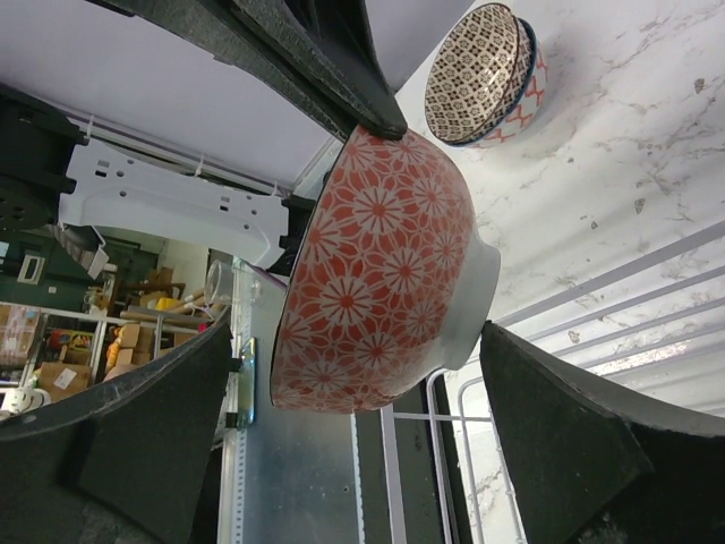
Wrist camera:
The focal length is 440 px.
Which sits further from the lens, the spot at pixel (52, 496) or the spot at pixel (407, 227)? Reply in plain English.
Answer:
I think the spot at pixel (407, 227).
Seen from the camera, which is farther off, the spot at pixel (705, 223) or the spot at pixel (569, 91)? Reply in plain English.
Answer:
The farther one is the spot at pixel (569, 91).
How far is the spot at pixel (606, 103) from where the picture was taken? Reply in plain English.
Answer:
Depth: 0.347 m.
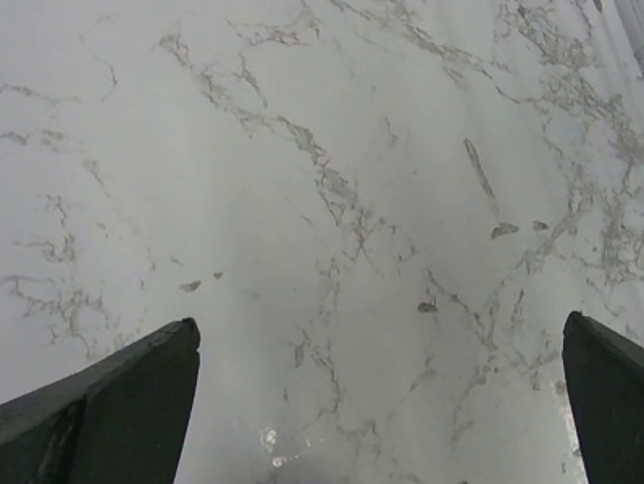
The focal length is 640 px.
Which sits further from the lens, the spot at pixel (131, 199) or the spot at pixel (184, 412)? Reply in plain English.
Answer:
I think the spot at pixel (131, 199).
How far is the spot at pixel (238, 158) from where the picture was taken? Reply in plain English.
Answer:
Depth: 0.362 m.
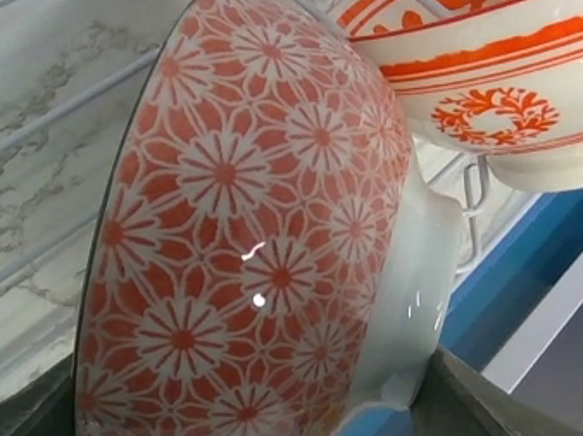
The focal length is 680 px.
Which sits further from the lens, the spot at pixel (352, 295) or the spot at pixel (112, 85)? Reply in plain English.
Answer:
I think the spot at pixel (112, 85).
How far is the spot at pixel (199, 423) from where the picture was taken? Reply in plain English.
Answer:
Depth: 0.106 m.
